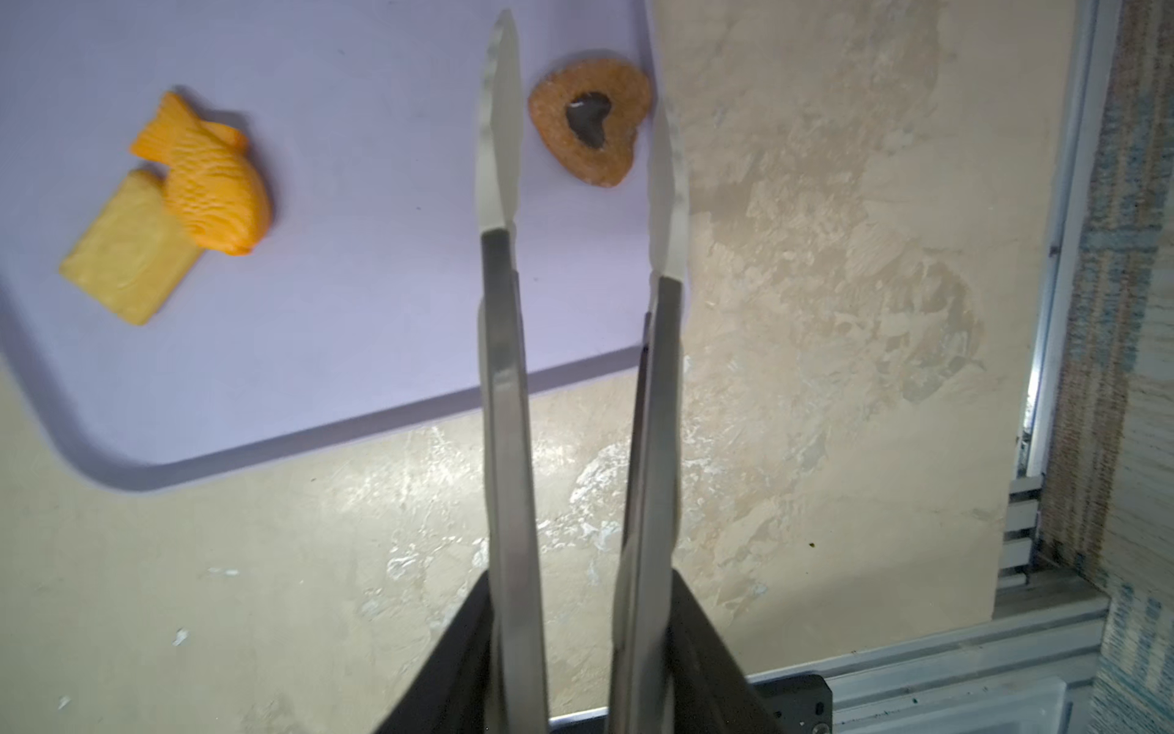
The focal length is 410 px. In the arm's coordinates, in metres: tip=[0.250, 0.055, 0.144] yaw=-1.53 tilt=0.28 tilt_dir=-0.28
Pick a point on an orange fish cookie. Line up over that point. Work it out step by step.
Orange fish cookie: at (214, 189)
Spot straight below the gripper: (562, 410)
Gap right in the image ≈ -0.143 m
Gap up in the image ≈ 0.100 m
Image right, in the arm's axes = (cos(yaw), sin(yaw)) = (cos(-1.53), sin(-1.53)) = (0.041, -0.999)
Image up, in the arm's axes = (-sin(yaw), cos(yaw)) = (0.999, 0.041)
Move = gap right * image right + gap up * image up = -0.143 * (0.041, -0.999) + 0.100 * (0.999, 0.041) = (0.094, 0.147) m
Goal = tip + move = (0.250, 0.055) + (0.094, 0.147) = (0.344, 0.202) m
Distance to move = sqrt(0.094^2 + 0.147^2) = 0.174 m
Lined up before the move (within 0.02 m)? 0.174 >= 0.02, so no
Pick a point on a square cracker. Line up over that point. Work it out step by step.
Square cracker: at (136, 253)
Spot straight below the gripper: (562, 410)
Gap right in the image ≈ -0.188 m
Gap up in the image ≈ 0.076 m
Image right, in the arm's axes = (cos(yaw), sin(yaw)) = (cos(-1.53), sin(-1.53)) = (0.041, -0.999)
Image up, in the arm's axes = (-sin(yaw), cos(yaw)) = (0.999, 0.041)
Move = gap right * image right + gap up * image up = -0.188 * (0.041, -0.999) + 0.076 * (0.999, 0.041) = (0.068, 0.191) m
Goal = tip + move = (0.250, 0.055) + (0.068, 0.191) = (0.318, 0.246) m
Distance to move = sqrt(0.068^2 + 0.191^2) = 0.203 m
Lined up before the move (within 0.02 m)? 0.203 >= 0.02, so no
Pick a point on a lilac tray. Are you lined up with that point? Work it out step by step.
Lilac tray: at (307, 345)
Spot straight below the gripper: (562, 410)
Gap right in the image ≈ -0.128 m
Gap up in the image ≈ 0.035 m
Image right, in the arm's axes = (cos(yaw), sin(yaw)) = (cos(-1.53), sin(-1.53)) = (0.041, -0.999)
Image up, in the arm's axes = (-sin(yaw), cos(yaw)) = (0.999, 0.041)
Move = gap right * image right + gap up * image up = -0.128 * (0.041, -0.999) + 0.035 * (0.999, 0.041) = (0.030, 0.129) m
Goal = tip + move = (0.250, 0.055) + (0.030, 0.129) = (0.280, 0.184) m
Distance to move = sqrt(0.030^2 + 0.129^2) = 0.132 m
Lined up (within 0.02 m)? 0.132 >= 0.02, so no
